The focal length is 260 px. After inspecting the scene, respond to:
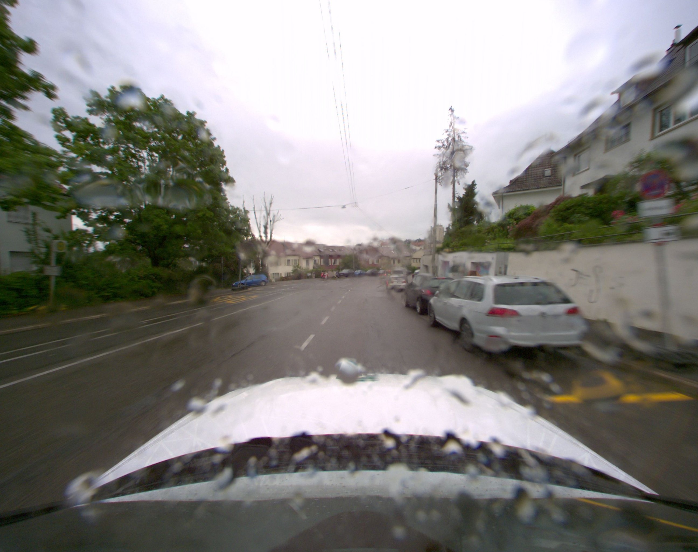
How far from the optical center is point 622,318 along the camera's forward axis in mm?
6422

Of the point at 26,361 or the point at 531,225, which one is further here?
the point at 531,225

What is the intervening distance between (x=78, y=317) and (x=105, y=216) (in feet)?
36.1

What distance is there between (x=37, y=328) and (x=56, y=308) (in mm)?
2766

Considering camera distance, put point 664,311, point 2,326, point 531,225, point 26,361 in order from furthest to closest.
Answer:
point 531,225 → point 2,326 → point 664,311 → point 26,361

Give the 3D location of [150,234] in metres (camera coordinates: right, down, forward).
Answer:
(-10.49, -2.04, 13.50)

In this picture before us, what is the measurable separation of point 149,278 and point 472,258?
18.3 meters

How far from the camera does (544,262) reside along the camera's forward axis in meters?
9.40

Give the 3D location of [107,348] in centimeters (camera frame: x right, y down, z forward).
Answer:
(-509, 151, 539)

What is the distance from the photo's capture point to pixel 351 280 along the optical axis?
42661 millimetres

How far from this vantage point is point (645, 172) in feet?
12.2

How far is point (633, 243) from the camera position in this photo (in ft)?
20.9

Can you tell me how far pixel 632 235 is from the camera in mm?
7167

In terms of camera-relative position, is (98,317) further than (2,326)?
Yes

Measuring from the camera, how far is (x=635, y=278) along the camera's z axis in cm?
627

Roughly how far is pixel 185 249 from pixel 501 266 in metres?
20.4

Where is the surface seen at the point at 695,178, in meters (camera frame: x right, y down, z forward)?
(13.62, -3.78, 10.42)

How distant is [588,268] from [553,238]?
8.19 feet

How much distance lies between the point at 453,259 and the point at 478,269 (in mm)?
3733

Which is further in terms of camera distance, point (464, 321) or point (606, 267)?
point (606, 267)

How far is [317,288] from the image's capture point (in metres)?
24.6

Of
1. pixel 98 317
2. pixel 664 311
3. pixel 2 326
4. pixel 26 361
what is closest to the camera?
pixel 26 361

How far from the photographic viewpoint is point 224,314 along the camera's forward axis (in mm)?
9786
